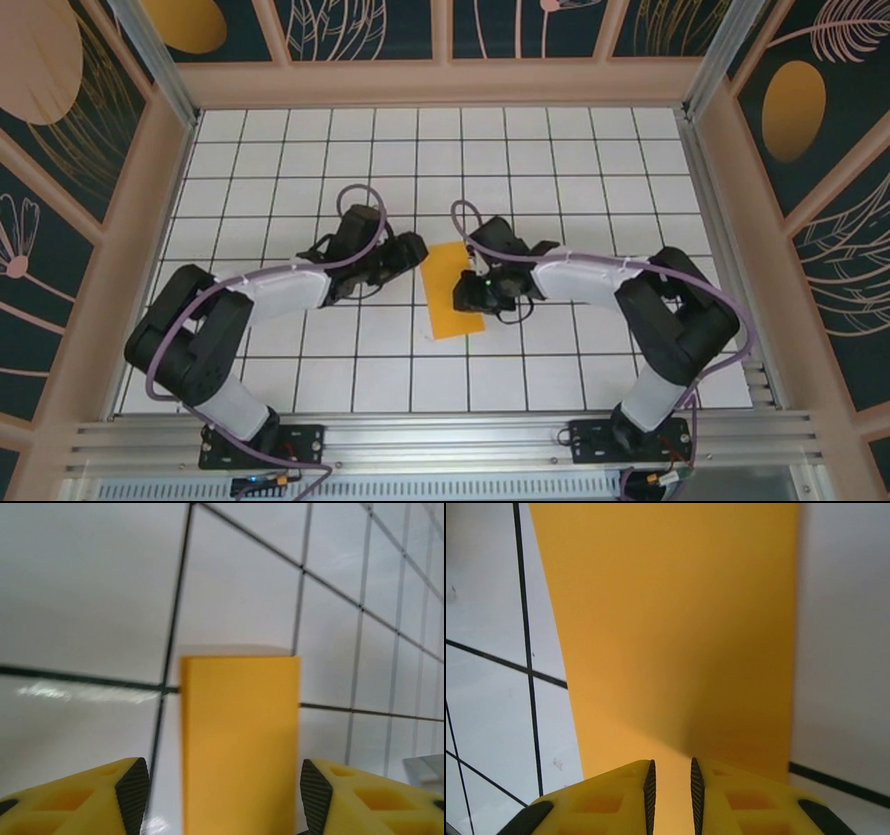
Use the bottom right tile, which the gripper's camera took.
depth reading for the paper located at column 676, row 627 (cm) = 9.1
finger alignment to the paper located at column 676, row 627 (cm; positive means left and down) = [-0.1, -4.5]
